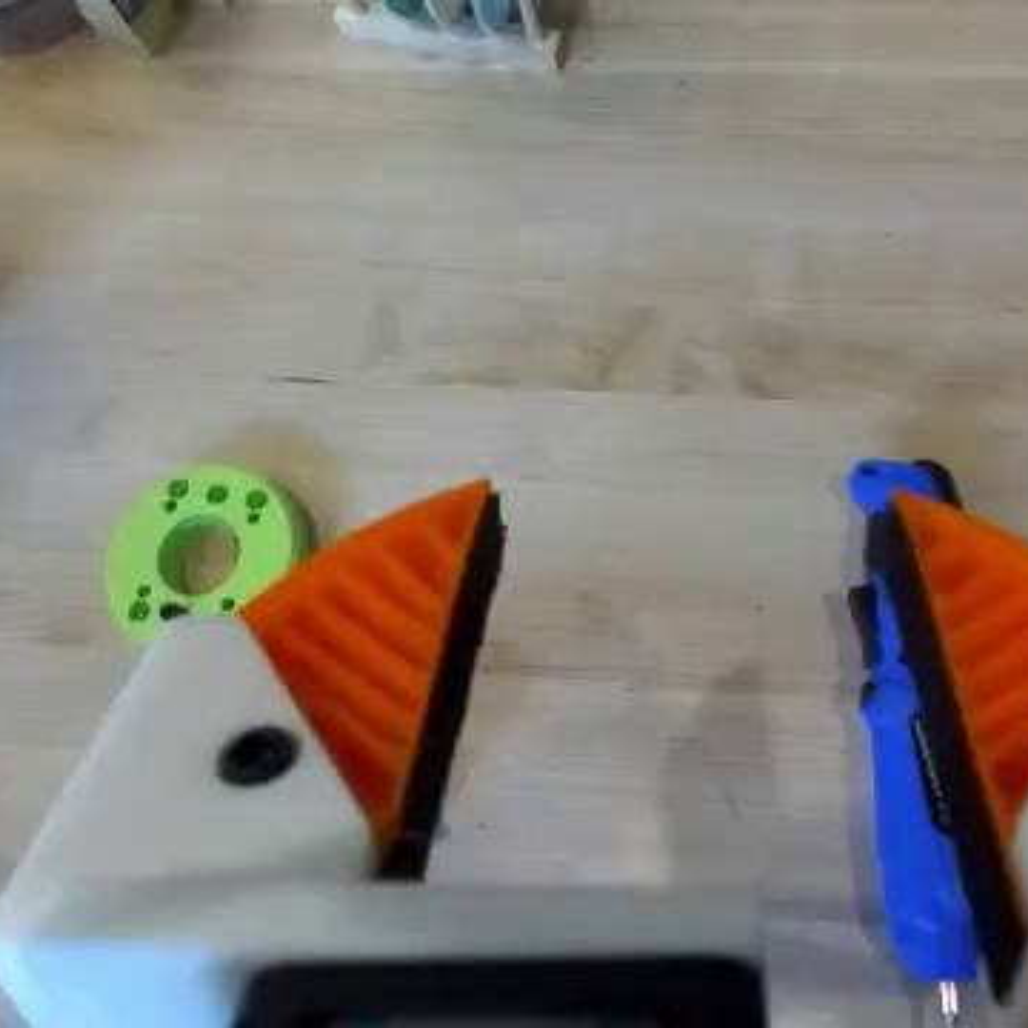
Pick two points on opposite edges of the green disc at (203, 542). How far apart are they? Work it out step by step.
True span ≈ 9.0 cm
Edge pixels: (107, 591), (290, 499)
Apparent span = √((290 - 107)² + (591 - 499)²) = 205 px
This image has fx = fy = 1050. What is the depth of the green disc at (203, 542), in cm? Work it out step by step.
Depth = focal length × true span / apparent span = 1050 × 9.0 / 205 = 46.1 cm
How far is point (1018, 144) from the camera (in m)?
0.525
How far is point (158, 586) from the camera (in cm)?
46.3
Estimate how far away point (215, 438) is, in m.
0.507
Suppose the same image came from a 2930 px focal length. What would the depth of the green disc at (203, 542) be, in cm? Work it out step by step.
Depth = focal length × true span / apparent span = 2930 × 9.0 / 205 = 128.6 cm
